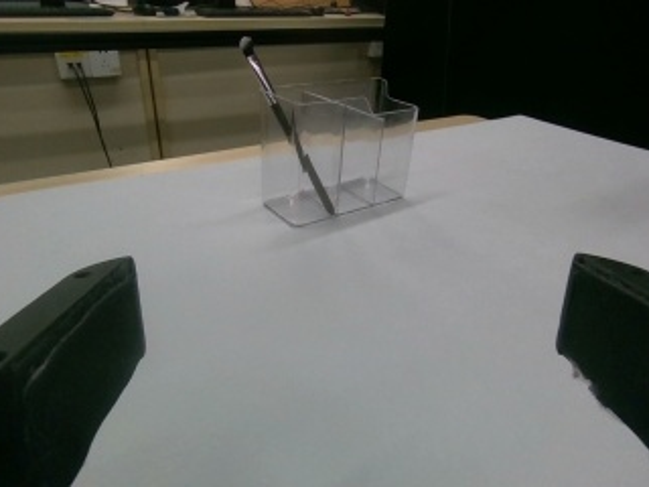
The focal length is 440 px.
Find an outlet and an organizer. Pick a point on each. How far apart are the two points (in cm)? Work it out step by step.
Outlet: pixel (98, 61), depth ≈ 127.5 cm
Organizer: pixel (351, 124), depth ≈ 34.2 cm
Gap across the image ≈ 77.8 cm
Depth gap = 127.5 − 34.2 = 93.3 cm
Total distance = √(gap across the image² + depth gap²) = √(77.8² + 93.3²) = 121.5 cm
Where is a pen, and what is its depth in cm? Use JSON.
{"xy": [248, 49], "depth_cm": 33.5}
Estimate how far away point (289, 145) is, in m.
0.332
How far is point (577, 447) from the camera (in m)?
0.193
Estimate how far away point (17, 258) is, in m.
0.309
